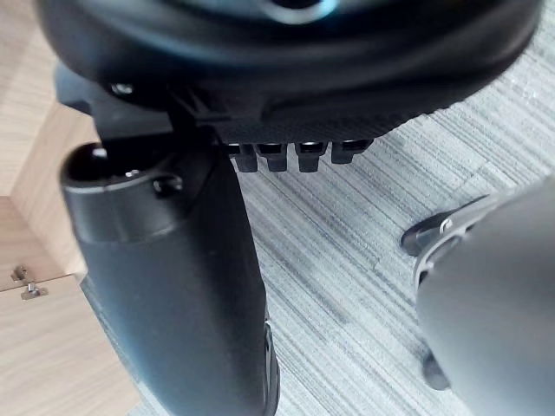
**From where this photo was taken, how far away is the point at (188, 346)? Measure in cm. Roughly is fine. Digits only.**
5

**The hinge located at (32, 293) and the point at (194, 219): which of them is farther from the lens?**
hinge located at (32, 293)

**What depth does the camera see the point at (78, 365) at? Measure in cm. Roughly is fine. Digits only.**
66

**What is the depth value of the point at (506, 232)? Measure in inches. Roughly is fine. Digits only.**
5

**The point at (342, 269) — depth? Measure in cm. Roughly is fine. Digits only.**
59

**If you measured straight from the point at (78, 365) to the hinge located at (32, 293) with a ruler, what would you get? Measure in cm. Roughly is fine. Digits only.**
22

